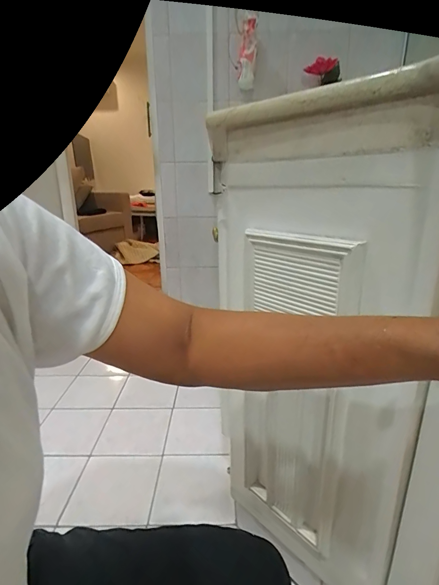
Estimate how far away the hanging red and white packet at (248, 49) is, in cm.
111.5
